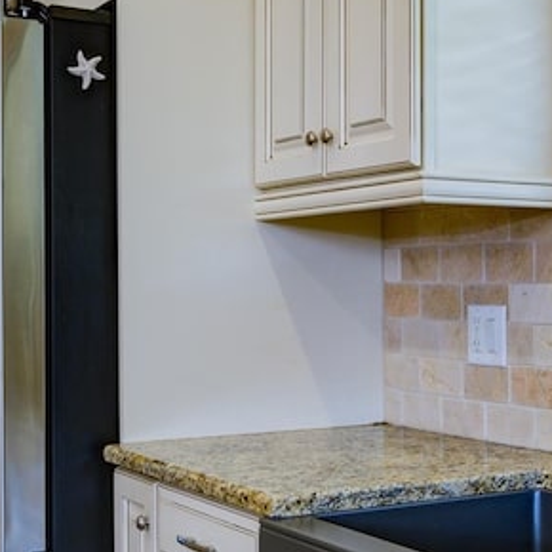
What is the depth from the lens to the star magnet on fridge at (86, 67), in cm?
204.6
